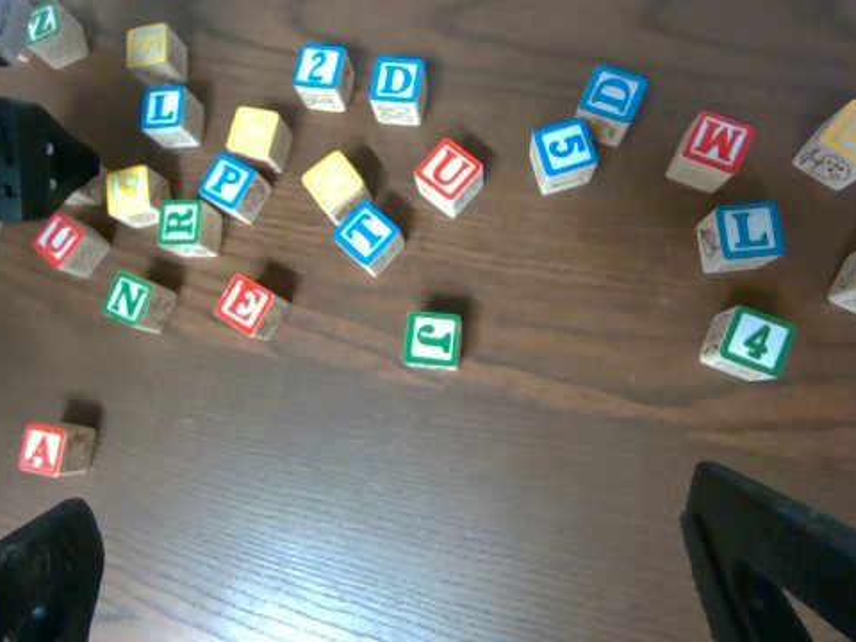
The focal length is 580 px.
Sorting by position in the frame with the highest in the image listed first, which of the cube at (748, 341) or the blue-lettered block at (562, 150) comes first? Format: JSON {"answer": "the blue-lettered block"}
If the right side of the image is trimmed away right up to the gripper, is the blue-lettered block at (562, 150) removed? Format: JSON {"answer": "yes"}
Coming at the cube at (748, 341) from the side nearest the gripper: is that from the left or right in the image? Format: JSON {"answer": "left"}
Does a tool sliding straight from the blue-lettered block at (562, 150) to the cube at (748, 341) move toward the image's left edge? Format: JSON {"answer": "no"}
